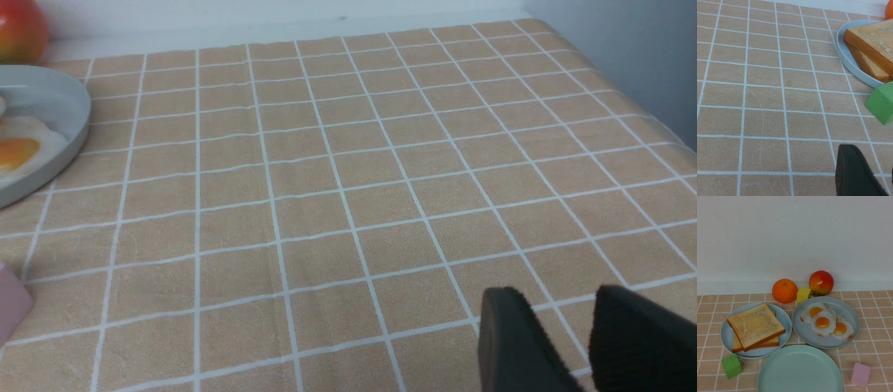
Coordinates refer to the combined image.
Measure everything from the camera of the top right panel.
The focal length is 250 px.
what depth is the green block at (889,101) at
Approximately 29.3 centimetres.
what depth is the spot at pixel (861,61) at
Approximately 37.7 centimetres.
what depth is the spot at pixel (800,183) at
Approximately 23.0 centimetres.
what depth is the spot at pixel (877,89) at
Approximately 30.3 centimetres.
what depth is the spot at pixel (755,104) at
Approximately 28.6 centimetres.
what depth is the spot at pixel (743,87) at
Approximately 30.1 centimetres.
